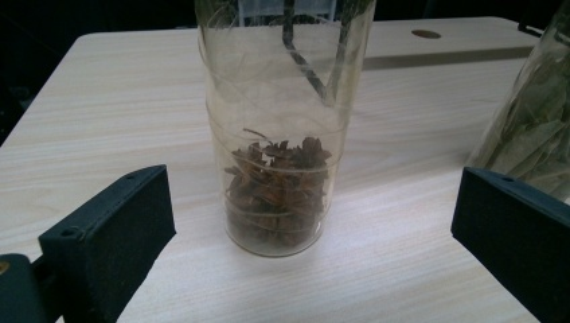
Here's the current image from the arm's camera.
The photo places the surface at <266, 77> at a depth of 11 cm.
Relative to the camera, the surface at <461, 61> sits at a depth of 42 cm.
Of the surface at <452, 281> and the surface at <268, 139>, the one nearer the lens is the surface at <268, 139>.
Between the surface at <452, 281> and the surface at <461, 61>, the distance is 37 cm.
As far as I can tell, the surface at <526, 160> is 18 cm from the camera.
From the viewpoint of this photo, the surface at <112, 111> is 28 cm away.
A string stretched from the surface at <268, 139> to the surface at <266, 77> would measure 3 cm.
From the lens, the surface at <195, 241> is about 18 cm away.
